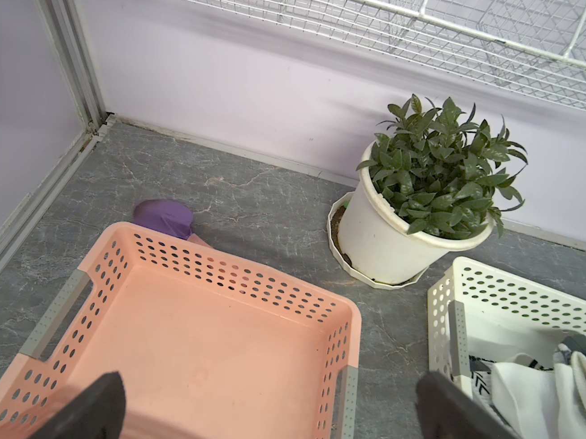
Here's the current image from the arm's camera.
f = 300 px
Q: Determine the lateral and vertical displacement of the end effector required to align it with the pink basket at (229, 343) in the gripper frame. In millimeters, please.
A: It's 42 mm left and 205 mm down in the gripper's frame.
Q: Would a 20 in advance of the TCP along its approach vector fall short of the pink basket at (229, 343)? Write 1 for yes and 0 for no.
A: 0
